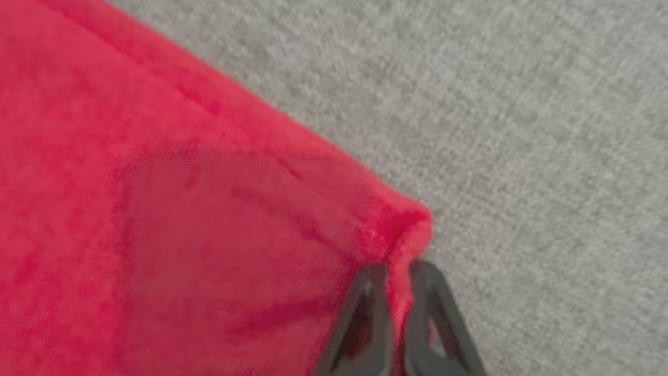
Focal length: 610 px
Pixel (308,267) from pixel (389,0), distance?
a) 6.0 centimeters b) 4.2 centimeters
b

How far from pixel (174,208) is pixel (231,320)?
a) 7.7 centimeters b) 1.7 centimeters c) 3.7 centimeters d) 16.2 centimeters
b

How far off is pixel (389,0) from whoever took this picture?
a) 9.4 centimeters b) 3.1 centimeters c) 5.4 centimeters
a

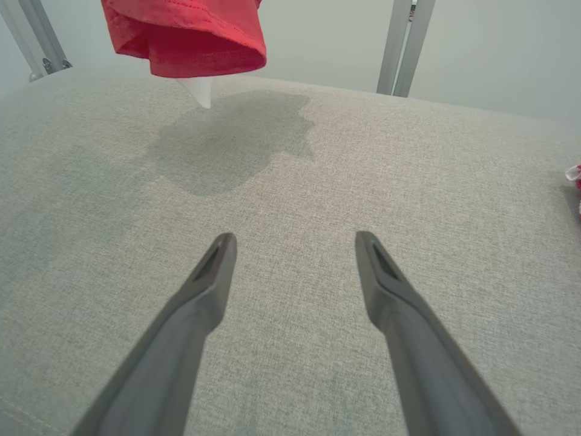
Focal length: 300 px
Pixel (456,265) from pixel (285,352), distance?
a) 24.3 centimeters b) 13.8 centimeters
b

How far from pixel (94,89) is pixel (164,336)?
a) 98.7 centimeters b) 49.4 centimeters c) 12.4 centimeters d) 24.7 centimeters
b

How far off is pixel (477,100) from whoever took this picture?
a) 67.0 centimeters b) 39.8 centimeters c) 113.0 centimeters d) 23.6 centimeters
a

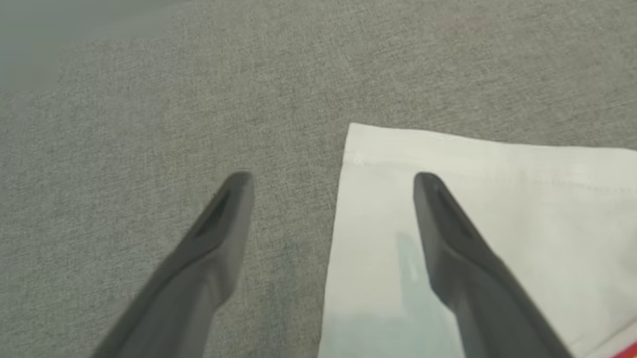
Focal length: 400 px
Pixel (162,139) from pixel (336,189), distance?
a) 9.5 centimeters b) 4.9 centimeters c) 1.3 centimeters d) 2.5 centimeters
a

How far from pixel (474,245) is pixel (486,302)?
1.2 centimeters

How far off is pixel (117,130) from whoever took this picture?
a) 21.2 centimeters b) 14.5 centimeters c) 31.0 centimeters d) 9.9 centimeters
a

